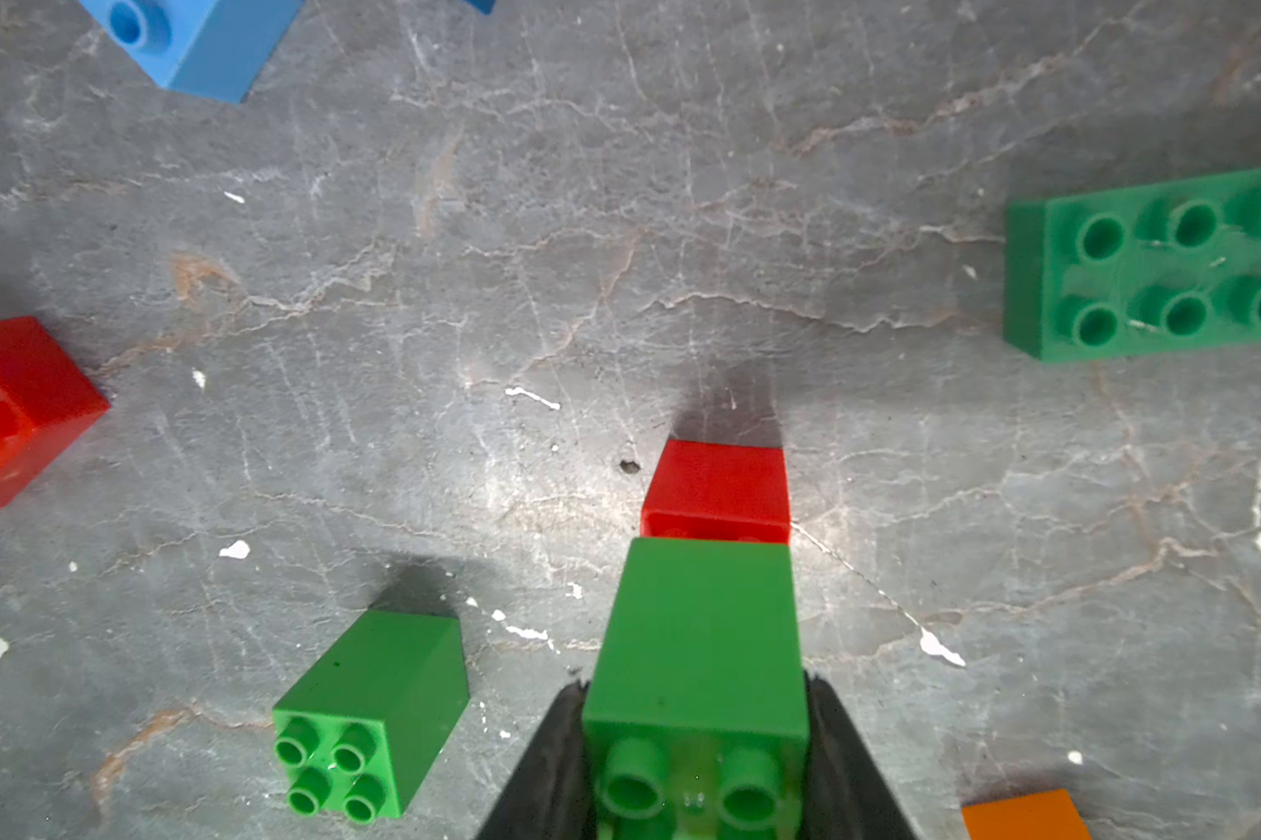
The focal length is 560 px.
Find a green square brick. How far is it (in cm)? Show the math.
Location: (697, 721)
Edge pixels: (584, 709), (807, 720)
Size in the image = √((807 - 584)² + (720 - 709)²) = 223 px
Physical size ≈ 3.2 cm
Distance from the camera = focal length · physical size / size in the image = 560 · 3.2 / 223 = 8.0 cm
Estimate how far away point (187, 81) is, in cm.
12.4
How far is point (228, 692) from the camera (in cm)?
19.8
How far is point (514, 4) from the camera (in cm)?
12.7
